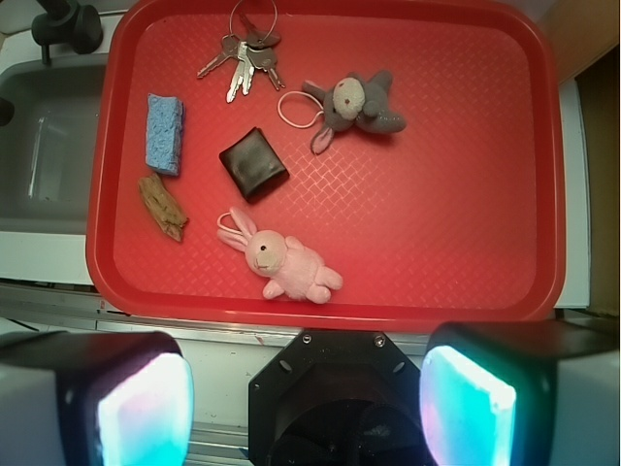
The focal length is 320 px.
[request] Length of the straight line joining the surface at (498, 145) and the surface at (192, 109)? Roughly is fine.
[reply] 28cm
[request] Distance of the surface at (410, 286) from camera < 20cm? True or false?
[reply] false
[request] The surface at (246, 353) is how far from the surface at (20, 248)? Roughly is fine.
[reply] 25cm
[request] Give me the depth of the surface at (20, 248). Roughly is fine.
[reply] 29cm
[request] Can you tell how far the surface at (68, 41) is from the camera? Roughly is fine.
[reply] 29cm
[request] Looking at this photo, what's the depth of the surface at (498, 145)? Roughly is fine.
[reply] 28cm
